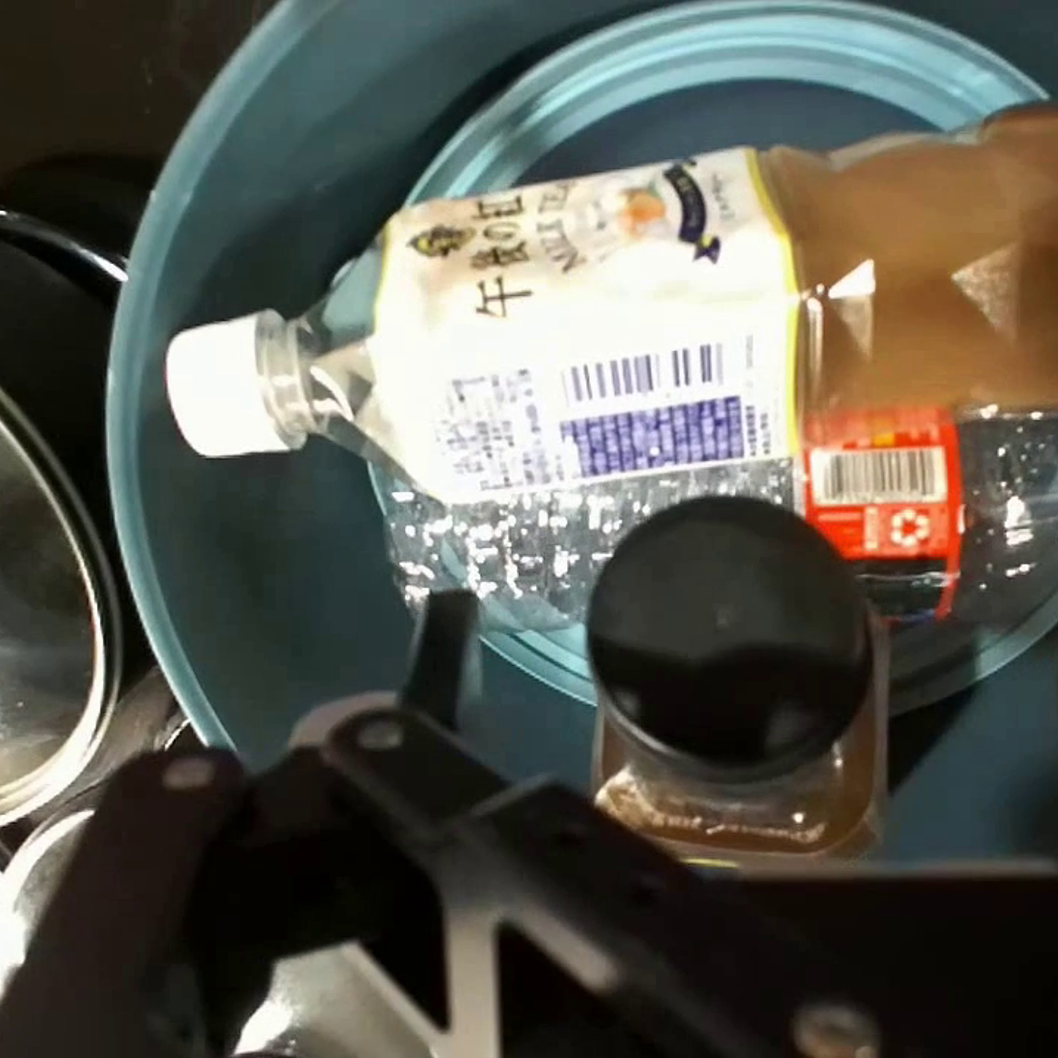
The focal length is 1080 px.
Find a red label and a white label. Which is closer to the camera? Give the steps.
Red label: pixel (881, 503), depth ≈ 25.9 cm
White label: pixel (587, 304), depth ≈ 22.1 cm
Comparison: 22.1 < 25.9
Closer: white label
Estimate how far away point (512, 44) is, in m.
0.263
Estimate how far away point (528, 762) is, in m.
0.327
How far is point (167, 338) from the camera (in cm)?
25.1
